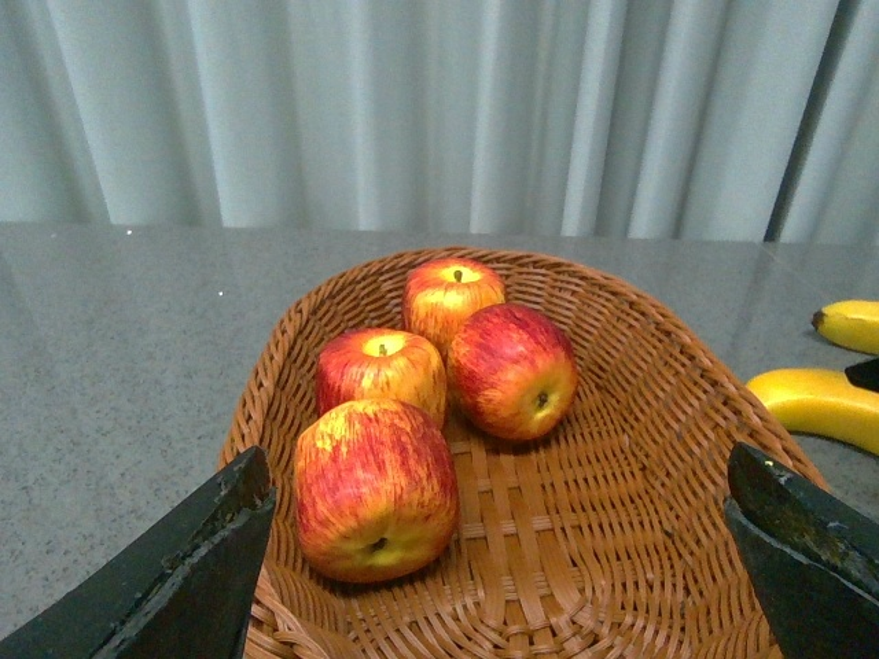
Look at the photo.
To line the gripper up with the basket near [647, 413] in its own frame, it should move 10.9 cm right and 12.2 cm down.
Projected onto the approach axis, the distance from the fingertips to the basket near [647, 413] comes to 16.8 cm.
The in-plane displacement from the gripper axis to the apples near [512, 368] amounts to 2.9 cm right and 8.3 cm down.
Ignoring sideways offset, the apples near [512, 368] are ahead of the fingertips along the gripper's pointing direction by 15.4 cm.
